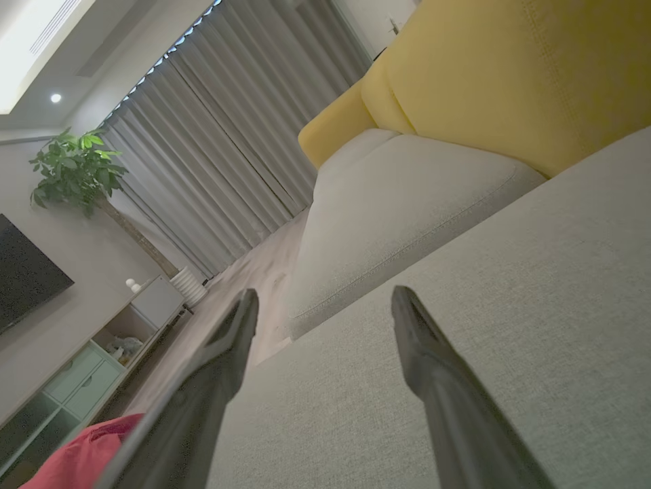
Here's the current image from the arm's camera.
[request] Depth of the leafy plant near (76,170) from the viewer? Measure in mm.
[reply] 2873
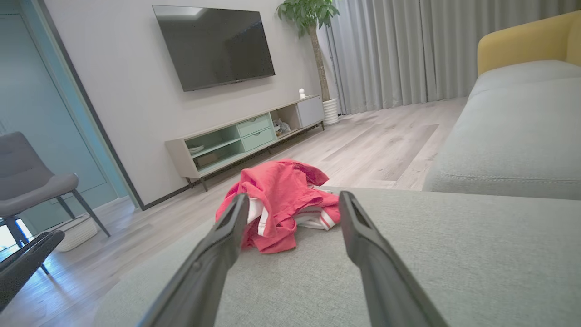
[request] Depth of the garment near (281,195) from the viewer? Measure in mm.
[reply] 376
